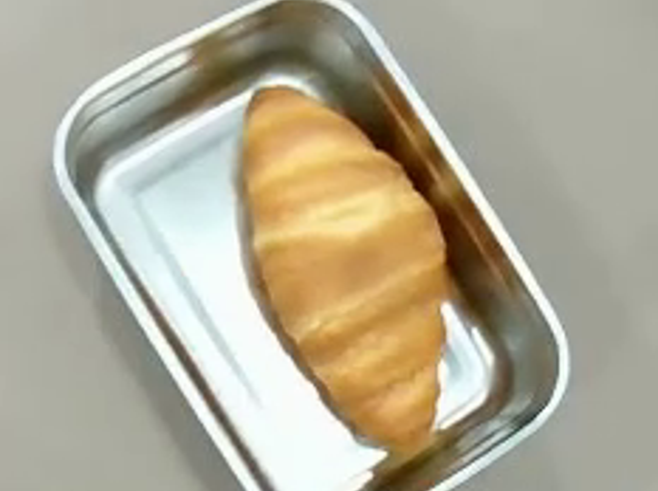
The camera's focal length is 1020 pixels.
The maximum extent of the uncovered container @ 148,142 is roughly 19.0 cm.
In reality, the uncovered container @ 148,142 is 13.1 cm wide.
Looking through the camera, the uncovered container @ 148,142 is about 39.7 cm away.
